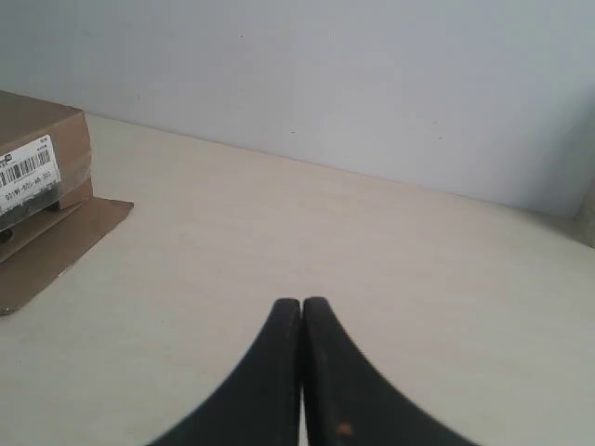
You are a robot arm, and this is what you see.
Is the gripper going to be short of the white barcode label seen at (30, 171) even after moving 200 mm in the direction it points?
Yes.

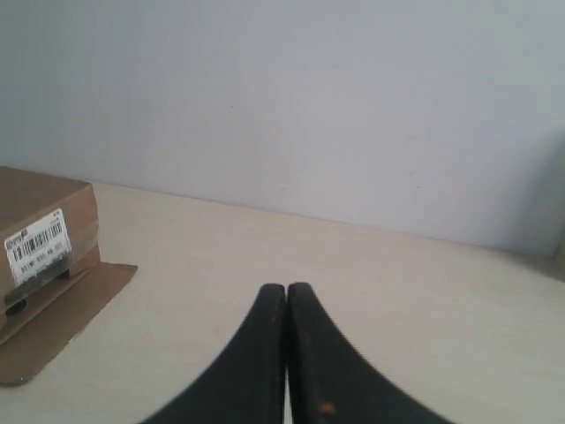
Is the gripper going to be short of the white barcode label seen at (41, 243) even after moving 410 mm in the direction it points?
No.

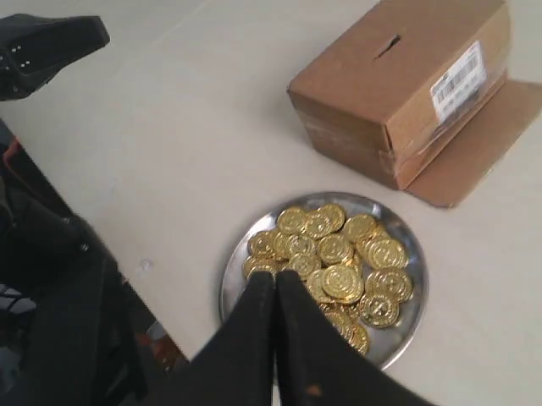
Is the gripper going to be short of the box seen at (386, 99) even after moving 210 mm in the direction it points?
Yes.

